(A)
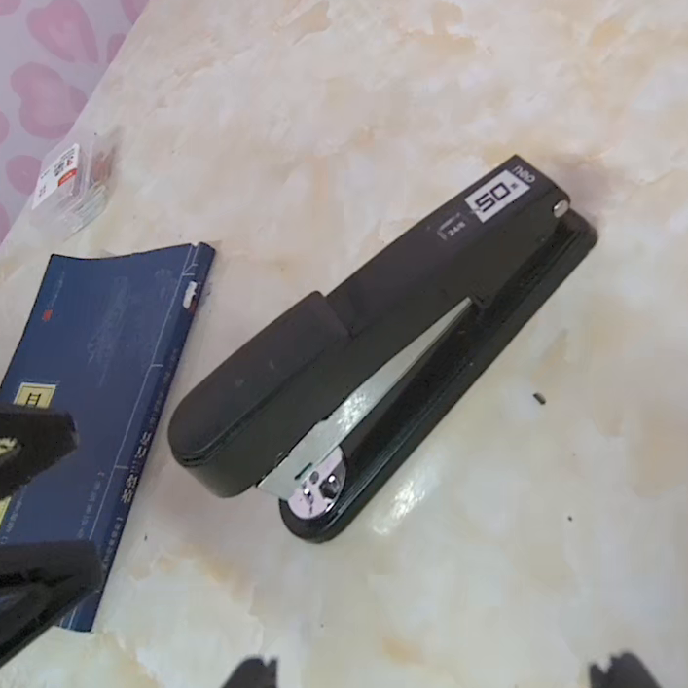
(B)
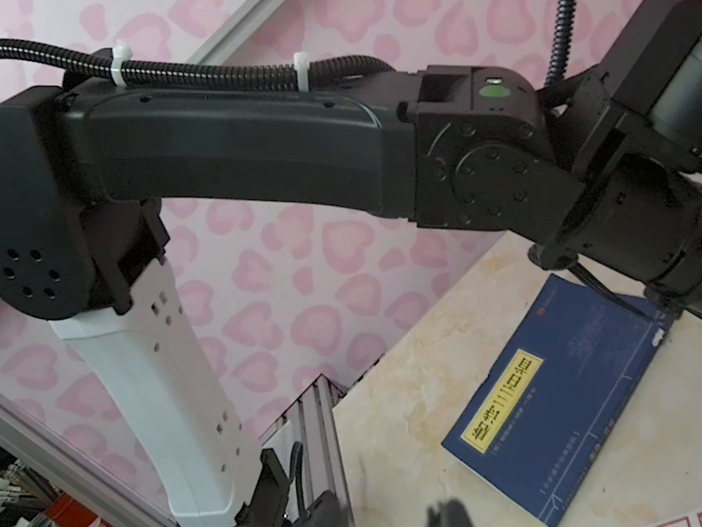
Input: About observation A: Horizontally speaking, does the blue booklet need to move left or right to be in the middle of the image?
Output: right
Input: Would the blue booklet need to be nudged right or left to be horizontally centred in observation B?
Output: left
